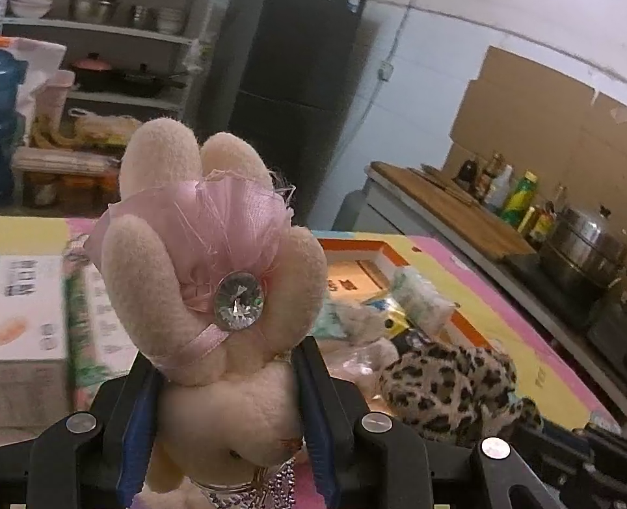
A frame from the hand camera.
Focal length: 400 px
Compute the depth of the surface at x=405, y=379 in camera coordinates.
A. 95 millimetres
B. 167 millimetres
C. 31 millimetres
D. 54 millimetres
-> B
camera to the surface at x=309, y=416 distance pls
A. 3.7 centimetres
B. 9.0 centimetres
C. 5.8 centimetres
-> B
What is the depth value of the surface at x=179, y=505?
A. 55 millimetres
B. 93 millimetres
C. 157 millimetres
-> C
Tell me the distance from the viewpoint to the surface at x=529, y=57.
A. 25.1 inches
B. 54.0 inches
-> B
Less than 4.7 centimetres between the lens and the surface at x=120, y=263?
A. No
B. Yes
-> A
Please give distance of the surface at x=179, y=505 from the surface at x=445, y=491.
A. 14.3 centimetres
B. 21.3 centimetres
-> A
